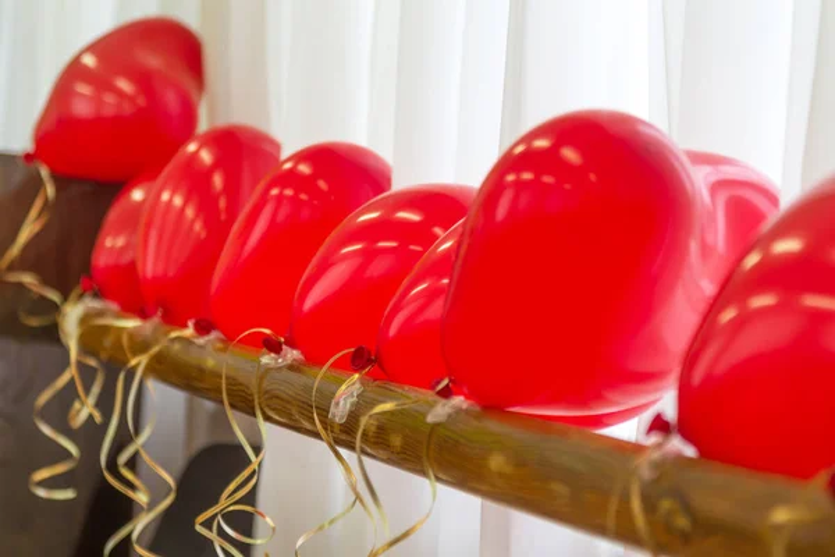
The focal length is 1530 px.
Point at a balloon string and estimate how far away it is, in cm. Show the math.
Pixel: (56, 439)
Endpoints: (54, 500), (64, 369)
Span in pixels = sqrt((64 - 54)^2 + (500 - 369)^2) = 131 px
True span ≈ 17.7 cm
Depth = focal length * true span / span in pixels = 1530 * 17.7 / 131 = 206.7 cm
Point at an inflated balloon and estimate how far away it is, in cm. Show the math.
Pixel: (576, 270)
Endpoints: (526, 407), (632, 117)
Span in pixels = sqrt((632 - 526)^2 + (407 - 117)^2) = 309 px
True span ≈ 23.7 cm
Depth = focal length * true span / span in pixels = 1530 * 23.7 / 309 = 117.3 cm
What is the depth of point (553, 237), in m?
1.174
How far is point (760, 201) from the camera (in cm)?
127.9
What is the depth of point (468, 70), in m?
1.702
